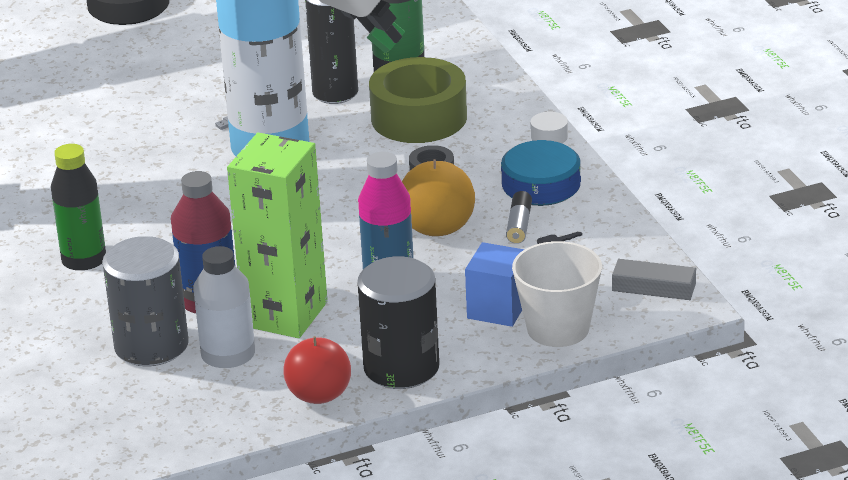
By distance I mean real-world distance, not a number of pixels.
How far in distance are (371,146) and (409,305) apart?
0.465 metres

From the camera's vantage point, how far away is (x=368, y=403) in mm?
2468

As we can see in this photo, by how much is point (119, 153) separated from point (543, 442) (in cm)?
82.1

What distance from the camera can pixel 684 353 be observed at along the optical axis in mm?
2551

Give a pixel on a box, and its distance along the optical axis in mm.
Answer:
(279, 232), 2496 mm

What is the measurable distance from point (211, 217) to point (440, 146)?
0.360m

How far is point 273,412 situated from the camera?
246.3 centimetres

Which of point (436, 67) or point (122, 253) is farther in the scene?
point (436, 67)

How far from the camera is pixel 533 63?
4.252 metres

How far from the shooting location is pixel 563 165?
9.002 feet

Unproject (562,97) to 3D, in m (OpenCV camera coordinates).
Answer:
(0.223, -0.230, 4.157)

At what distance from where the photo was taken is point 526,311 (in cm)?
252.0

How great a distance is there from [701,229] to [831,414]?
47.6cm

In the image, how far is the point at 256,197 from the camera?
2.483 metres

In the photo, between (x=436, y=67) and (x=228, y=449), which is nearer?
(x=228, y=449)

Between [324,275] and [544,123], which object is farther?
[544,123]

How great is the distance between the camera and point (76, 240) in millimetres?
2658

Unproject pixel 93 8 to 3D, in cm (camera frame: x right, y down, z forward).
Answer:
(-40.0, -28.1, 312.3)

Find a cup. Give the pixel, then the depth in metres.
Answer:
(557, 291), 2.479 metres
